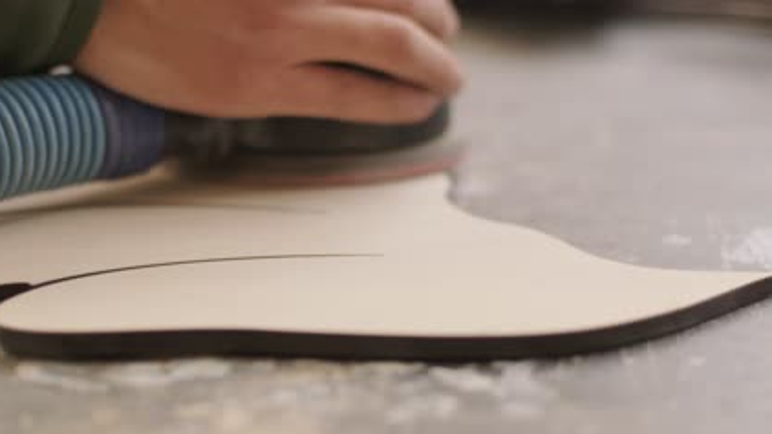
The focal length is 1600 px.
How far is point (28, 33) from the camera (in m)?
0.748
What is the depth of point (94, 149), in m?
0.773
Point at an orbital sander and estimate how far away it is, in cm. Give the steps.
Location: (317, 149)
Edges: (171, 149), (460, 149)
Size in pixels = 460 - 171 = 289 px
Actual size ≈ 15.0 cm
Distance = focal length · actual size / size in pixels = 1600 · 15.0 / 289 = 83.0 cm
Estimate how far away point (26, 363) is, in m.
0.633
